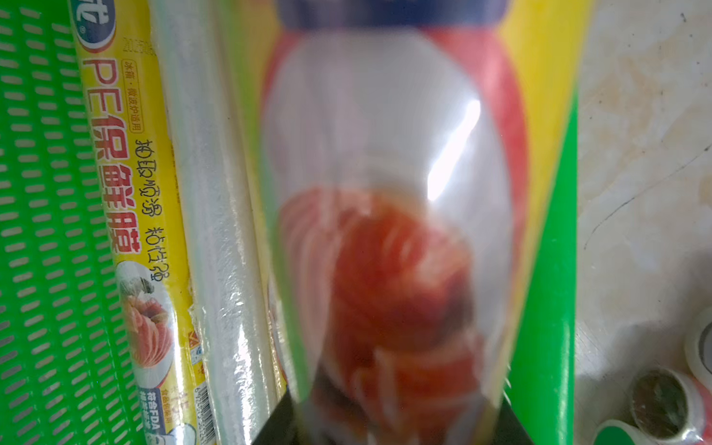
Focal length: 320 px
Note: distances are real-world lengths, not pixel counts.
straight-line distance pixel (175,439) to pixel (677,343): 30.5 centimeters
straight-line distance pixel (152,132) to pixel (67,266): 8.2 centimeters
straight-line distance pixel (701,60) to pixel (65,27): 34.3 centimeters
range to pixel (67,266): 18.6 centimeters
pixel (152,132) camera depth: 16.6 centimeters
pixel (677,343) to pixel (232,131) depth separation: 3.3 centimeters
